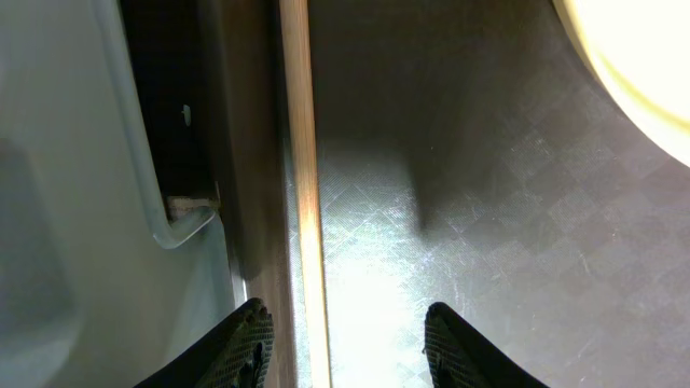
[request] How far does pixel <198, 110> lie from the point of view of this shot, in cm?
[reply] The range from the camera to pixel <198, 110> is 9.5 cm.
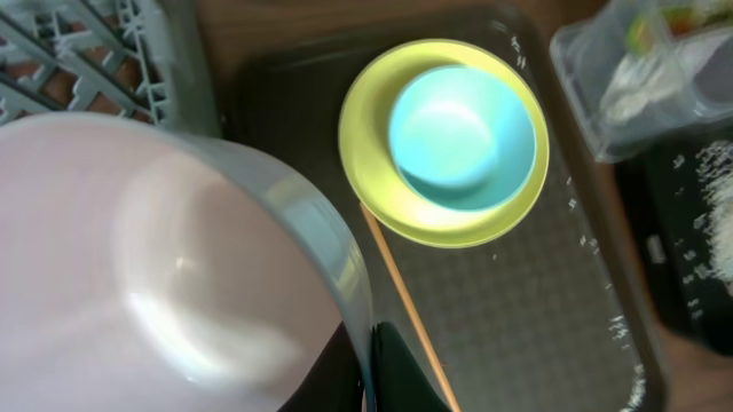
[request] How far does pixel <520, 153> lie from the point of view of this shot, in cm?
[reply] The range from the camera to pixel <520, 153> is 30.8 cm.
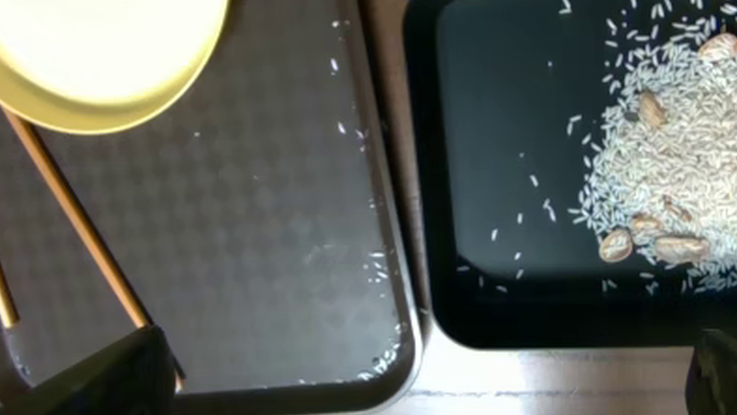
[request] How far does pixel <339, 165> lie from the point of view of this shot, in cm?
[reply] The range from the camera to pixel <339, 165> is 34.5 cm.
